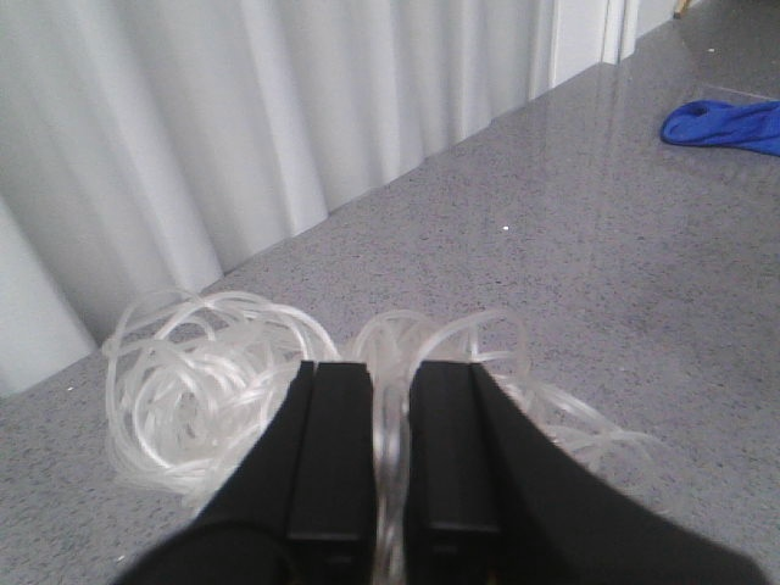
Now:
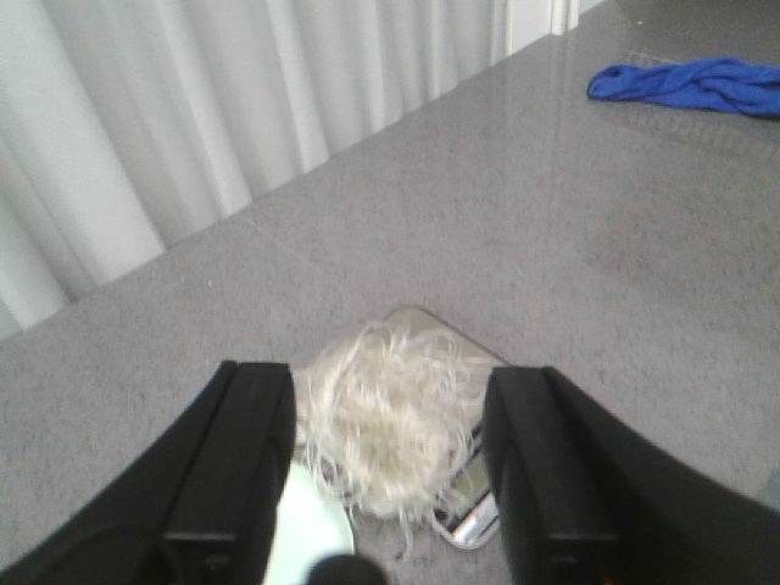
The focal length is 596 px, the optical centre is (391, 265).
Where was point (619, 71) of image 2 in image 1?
[703, 108]
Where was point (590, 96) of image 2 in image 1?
[665, 140]
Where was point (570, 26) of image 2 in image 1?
[625, 53]
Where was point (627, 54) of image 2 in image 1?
[697, 87]
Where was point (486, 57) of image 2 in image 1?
[526, 89]
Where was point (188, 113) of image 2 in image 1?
[126, 162]
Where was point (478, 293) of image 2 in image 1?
hidden
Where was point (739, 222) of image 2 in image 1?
out of view
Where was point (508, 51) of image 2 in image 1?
[552, 82]
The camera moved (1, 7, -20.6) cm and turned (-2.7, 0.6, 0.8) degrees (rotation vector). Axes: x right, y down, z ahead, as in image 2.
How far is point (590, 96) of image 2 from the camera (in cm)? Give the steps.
Same point in image 1: (665, 140)
Lens distortion: small
Without the rotation = (665, 140) rotated by (2.7, -0.6, -0.8) degrees = (659, 107)
Disparity in x = 659 - 590 = 69 px
Pixels from centre = 659 - 391 = 268 px
Depth = (focal length * move right - pixels from centre * move ahead) / disparity = (596 * 1 - 268 * (-20.6)) / 69 = (596 - (-5520.8)) / 69 = 6116.8 / 69 = 88.6 cm
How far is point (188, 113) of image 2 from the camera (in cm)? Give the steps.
Same point in image 1: (126, 162)
Lens distortion: small
Without the rotation = (126, 162) rotated by (2.7, -0.6, -0.8) degrees = (114, 136)
Disparity in x = 114 - 188 = -74 px
Pixels from centre = 114 - 391 = -277 px
Depth = (focal length * move right - pixels from centre * move ahead) / disparity = (596 * 1 - (-277) * (-20.6)) / (-74) = (596 - 5706.2) / (-74) = -5110.2 / (-74) = 69.1 cm
